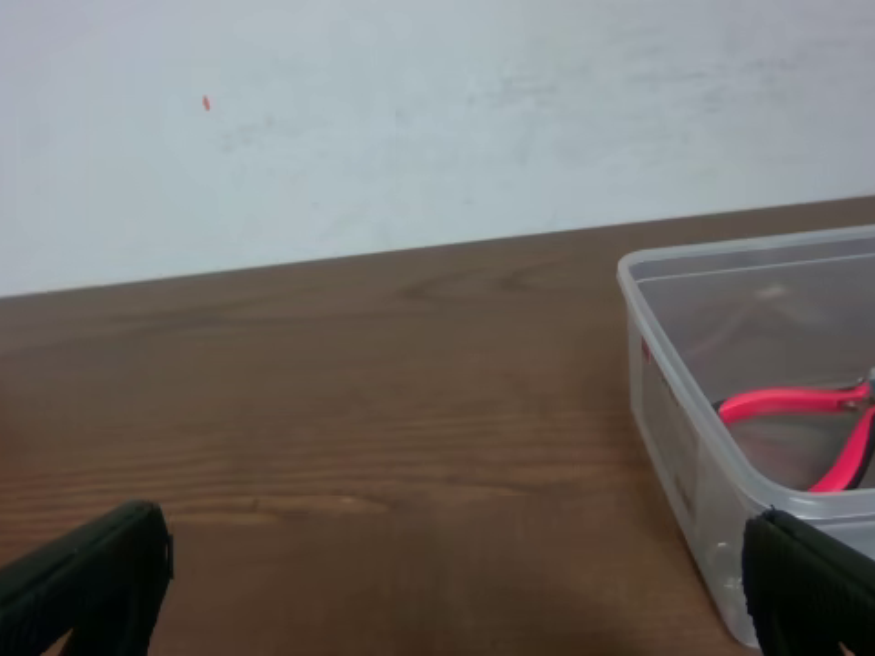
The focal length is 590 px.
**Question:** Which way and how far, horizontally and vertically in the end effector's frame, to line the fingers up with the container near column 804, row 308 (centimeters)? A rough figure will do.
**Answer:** 20 centimetres right, then 7 centimetres down.

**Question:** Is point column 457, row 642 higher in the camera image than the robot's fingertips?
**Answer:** No.

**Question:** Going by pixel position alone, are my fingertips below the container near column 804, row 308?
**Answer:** Yes.

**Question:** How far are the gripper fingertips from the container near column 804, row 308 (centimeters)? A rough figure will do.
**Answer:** Roughly 32 centimetres.

